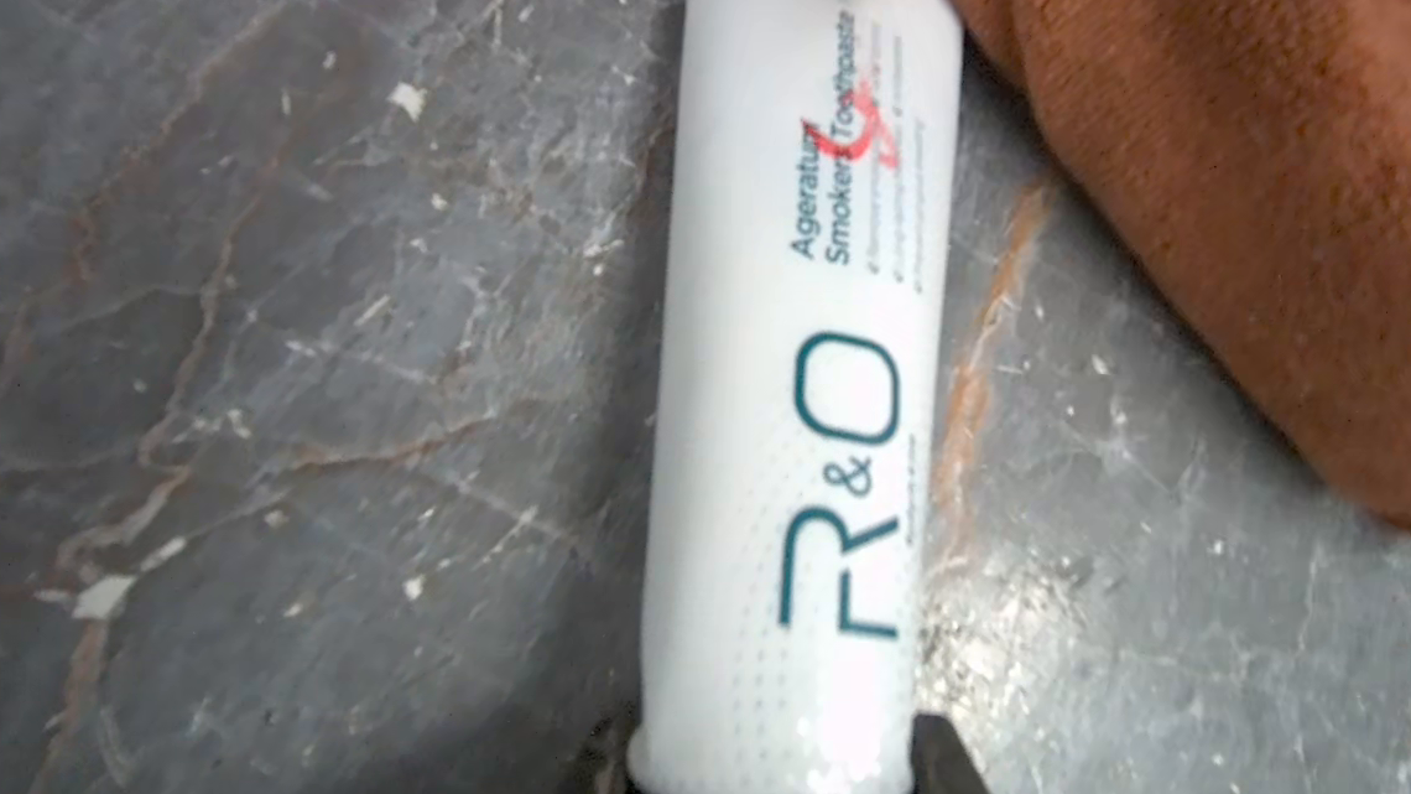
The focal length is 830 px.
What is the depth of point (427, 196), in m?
0.110
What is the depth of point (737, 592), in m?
0.084
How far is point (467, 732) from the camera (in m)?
0.096
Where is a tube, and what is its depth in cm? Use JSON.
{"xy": [823, 27], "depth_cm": 10.9}
